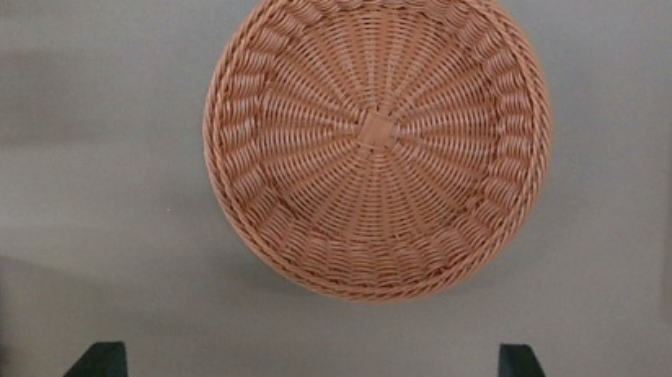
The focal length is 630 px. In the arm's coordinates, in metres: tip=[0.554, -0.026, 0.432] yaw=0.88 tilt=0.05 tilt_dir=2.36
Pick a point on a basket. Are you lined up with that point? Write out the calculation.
Basket: pixel (380, 116)
Spot straight below the gripper: (347, 154)
Error right in the picture ~ 0.031 m
Error up in the picture ~ 0.035 m
Picture right, in the arm's axes = (cos(yaw), sin(yaw)) = (cos(0.88), sin(0.88)) = (0.637, 0.771)
Picture up, in the arm's axes = (-sin(yaw), cos(yaw)) = (-0.771, 0.637)
Move = error right * picture right + error up * picture up = 0.031 * (0.637, 0.771) + 0.035 * (-0.771, 0.637) = (-0.007, 0.046) m
Goal = tip + move = (0.554, -0.026) + (-0.007, 0.046) = (0.547, 0.020) m
Length of the move = sqrt((-0.007)**2 + 0.046**2) = 0.047 m
Lined up (within 0.02 m)? 0.047 >= 0.02, so no
